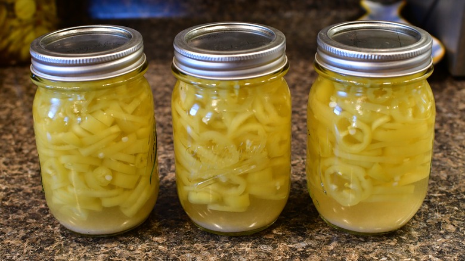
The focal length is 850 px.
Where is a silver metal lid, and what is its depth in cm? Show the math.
Pixel: (374, 48)
Endpoints: (317, 48), (430, 49)
Size in pixels = √((430 − 317)² + (49 − 48)²) = 113 px
Real size ≈ 7.0 cm
Depth = focal length × real size / size in pixels = 850 × 7.0 / 113 = 52.7 cm
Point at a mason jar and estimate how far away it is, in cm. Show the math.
Pixel: (371, 124)
Endpoints: (363, 233), (376, 22)
Size in pixels = √((376 − 363)² + (233 − 22)²) = 211 px
Real size ≈ 13.4 cm
Depth = focal length × real size / size in pixels = 850 × 13.4 / 211 = 54.0 cm
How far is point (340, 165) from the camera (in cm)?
54.8
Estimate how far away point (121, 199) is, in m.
0.561
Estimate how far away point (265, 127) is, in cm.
54.1
